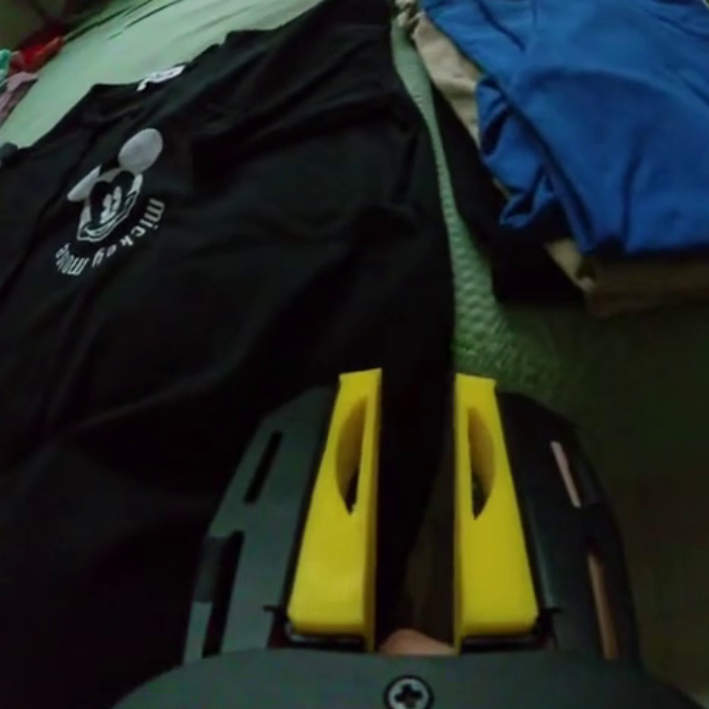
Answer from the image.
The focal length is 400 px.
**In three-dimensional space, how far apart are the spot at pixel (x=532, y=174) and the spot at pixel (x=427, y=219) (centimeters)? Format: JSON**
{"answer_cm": 7.7}

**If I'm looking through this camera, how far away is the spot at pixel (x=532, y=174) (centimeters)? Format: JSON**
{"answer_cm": 17.9}

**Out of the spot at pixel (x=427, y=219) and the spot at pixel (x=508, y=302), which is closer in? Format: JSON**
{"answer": "spot at pixel (x=508, y=302)"}

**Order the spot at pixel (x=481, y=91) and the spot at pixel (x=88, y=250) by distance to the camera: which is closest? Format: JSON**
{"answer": "spot at pixel (x=481, y=91)"}

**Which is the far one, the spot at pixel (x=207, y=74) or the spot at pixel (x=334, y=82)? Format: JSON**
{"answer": "spot at pixel (x=207, y=74)"}

